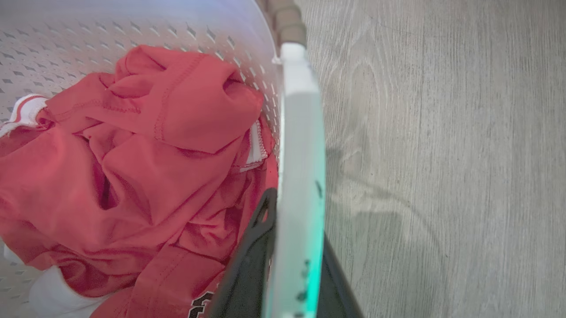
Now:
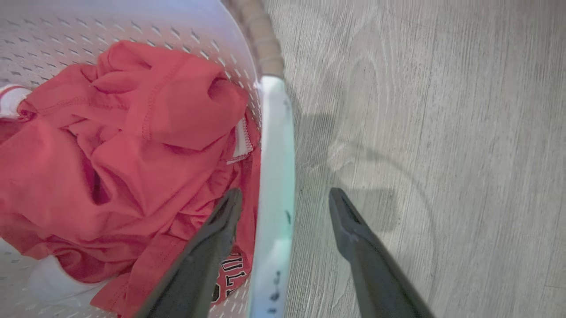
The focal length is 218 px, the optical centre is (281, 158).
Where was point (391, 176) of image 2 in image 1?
[397, 162]
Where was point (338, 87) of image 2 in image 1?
[342, 88]
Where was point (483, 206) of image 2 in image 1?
[488, 186]
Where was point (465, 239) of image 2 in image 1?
[475, 219]
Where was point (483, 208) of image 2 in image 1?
[489, 188]
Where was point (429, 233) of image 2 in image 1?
[439, 214]
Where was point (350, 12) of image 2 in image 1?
[347, 27]
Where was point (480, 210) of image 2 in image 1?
[486, 190]
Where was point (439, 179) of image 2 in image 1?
[442, 164]
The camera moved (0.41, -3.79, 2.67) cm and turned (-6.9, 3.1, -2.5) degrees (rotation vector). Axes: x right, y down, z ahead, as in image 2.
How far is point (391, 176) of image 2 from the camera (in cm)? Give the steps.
In image 1: (397, 162)
Lens distortion: small
Without the rotation = (397, 162) rotated by (6.9, -3.1, 2.5) degrees = (383, 141)
Parallax in y = 141 - 176 = -35 px
Pixels from centre = 141 - 158 = -17 px
Depth = (focal length * move down - pixels from centre * move ahead) / parallax = (218 * (-3.79) - (-17) * 2.67) / (-35) = (-826.22 - (-45.39)) / (-35) = -780.83 / (-35) = 22.3 cm
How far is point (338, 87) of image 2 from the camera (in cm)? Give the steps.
In image 1: (342, 88)
Lens distortion: small
Without the rotation = (342, 88) rotated by (6.9, -3.1, 2.5) degrees = (336, 62)
Parallax in y = 62 - 87 = -25 px
Pixels from centre = 62 - 158 = -96 px
Depth = (focal length * move down - pixels from centre * move ahead) / parallax = (218 * (-3.79) - (-96) * 2.67) / (-25) = (-826.22 - (-256.32)) / (-25) = -569.9 / (-25) = 22.8 cm
